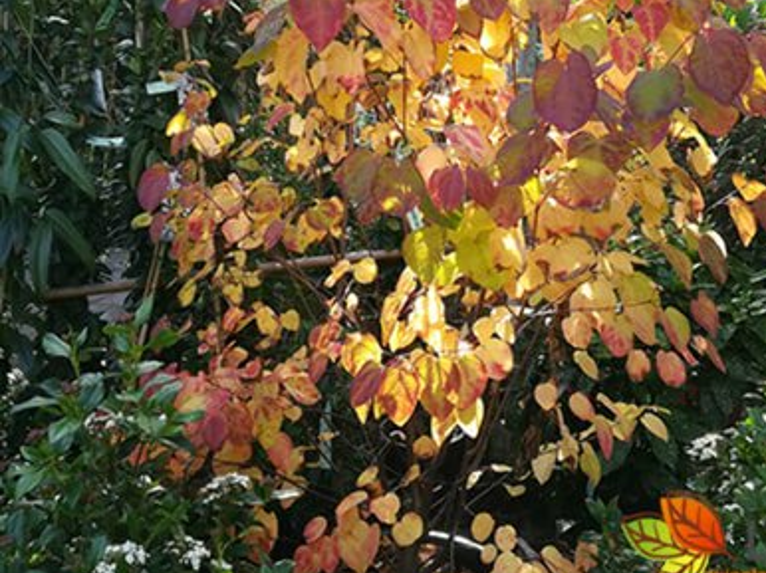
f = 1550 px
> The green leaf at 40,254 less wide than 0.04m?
yes
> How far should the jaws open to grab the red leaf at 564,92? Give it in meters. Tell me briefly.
Looks like 0.08m.
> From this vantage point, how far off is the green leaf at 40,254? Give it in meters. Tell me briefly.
Around 2.28m.
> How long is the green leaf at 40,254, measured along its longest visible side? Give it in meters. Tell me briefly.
Roughly 0.11m at its longest.
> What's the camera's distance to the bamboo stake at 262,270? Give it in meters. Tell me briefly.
The bamboo stake at 262,270 sits about 2.51m away.
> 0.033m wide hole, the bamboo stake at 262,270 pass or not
yes
